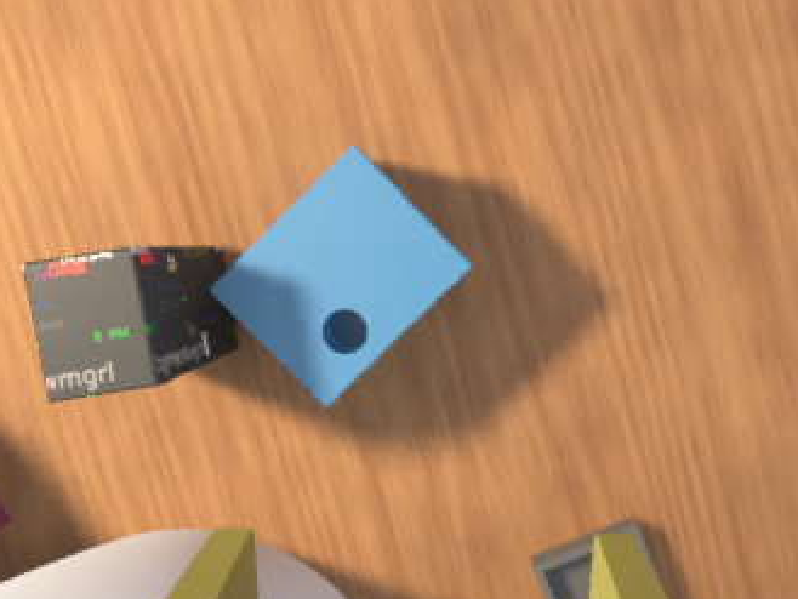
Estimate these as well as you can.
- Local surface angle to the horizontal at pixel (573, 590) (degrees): 0
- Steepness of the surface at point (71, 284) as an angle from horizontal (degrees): 0
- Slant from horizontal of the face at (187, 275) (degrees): 90
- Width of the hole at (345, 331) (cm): 1.4
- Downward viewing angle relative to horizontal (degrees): 85
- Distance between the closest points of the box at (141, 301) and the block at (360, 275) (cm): 0.6
